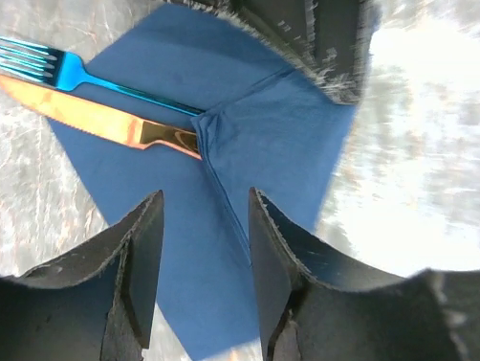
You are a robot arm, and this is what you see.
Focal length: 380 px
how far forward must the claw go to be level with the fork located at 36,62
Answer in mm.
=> around 119 mm
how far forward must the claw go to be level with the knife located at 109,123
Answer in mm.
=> around 82 mm
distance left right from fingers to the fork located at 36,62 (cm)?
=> left: 11.0 cm
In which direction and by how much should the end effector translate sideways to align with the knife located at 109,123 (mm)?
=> left: 60 mm
